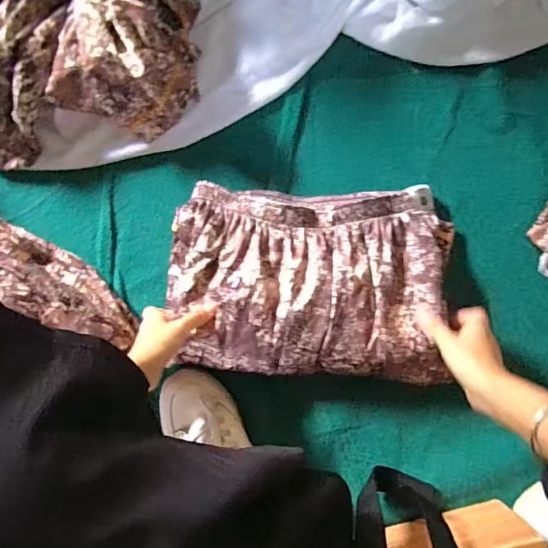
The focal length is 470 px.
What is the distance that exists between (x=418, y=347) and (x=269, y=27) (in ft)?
1.48

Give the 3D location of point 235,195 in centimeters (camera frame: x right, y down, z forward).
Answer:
(-5.1, -10.3, 60.7)

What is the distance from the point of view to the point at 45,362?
258 mm

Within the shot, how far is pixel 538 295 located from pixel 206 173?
44.9cm

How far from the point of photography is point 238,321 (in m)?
0.56

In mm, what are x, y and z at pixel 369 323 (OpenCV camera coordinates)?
(112, 58, 562)

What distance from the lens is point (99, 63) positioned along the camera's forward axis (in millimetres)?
545

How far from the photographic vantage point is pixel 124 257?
627mm

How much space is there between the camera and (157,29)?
21.63 inches

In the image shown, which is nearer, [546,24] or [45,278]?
[45,278]

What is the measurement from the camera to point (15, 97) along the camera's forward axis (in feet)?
1.89

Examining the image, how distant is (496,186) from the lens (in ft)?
2.03

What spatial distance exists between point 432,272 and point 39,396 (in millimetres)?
456

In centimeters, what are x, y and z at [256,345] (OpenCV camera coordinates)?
(-2.1, 8.4, 55.6)

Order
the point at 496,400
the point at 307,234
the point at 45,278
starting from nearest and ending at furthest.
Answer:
the point at 496,400
the point at 45,278
the point at 307,234

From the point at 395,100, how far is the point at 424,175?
108 millimetres

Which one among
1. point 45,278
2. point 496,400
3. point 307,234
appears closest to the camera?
point 496,400

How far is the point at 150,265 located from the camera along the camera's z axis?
2.053ft

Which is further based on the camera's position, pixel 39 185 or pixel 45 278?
pixel 39 185

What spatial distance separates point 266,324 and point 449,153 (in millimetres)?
328

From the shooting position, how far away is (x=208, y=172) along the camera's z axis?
0.63m

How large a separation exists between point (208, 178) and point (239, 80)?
0.14 m

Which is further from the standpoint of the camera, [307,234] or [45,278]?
[307,234]
